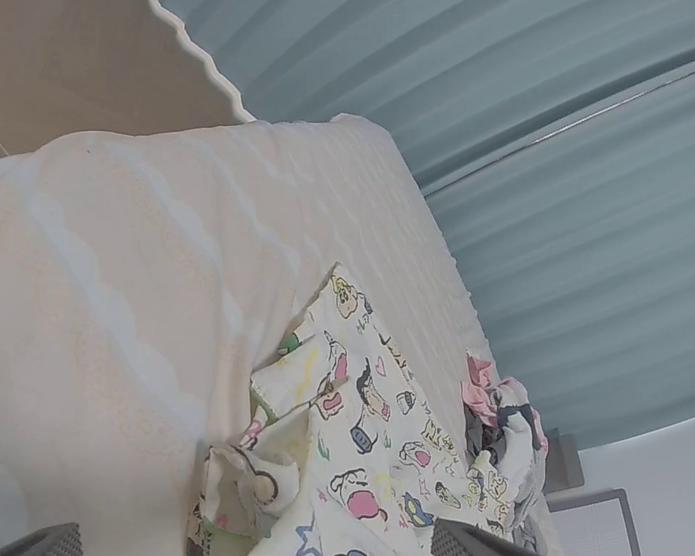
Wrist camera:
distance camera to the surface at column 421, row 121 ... 1.345m
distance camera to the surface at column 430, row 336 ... 0.603m
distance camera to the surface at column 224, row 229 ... 0.229m
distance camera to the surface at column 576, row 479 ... 1.736m
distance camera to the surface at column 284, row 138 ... 0.421m
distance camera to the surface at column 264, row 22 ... 1.254m
